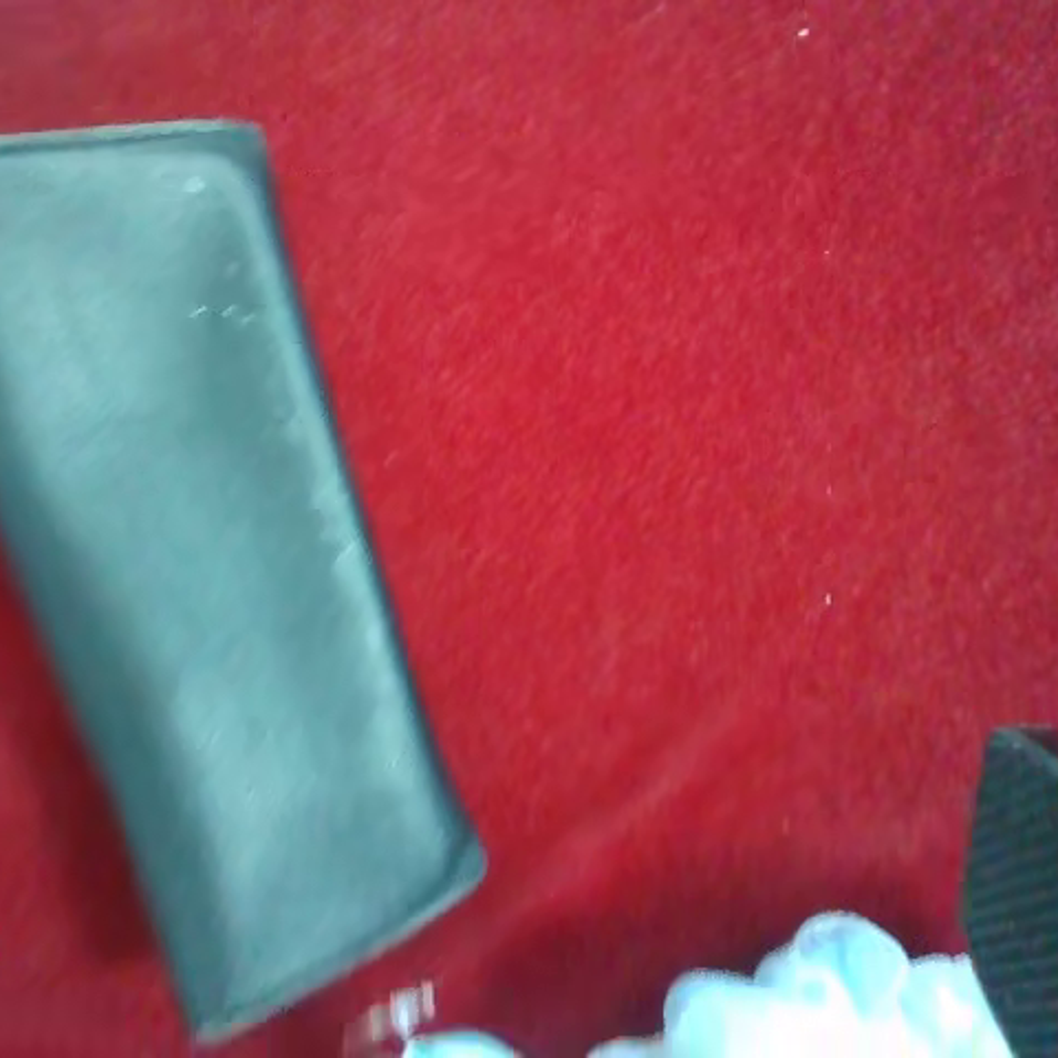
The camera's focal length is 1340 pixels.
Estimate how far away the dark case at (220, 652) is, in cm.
25.7
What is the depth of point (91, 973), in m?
0.306
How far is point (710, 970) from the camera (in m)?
0.311
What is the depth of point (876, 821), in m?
0.312
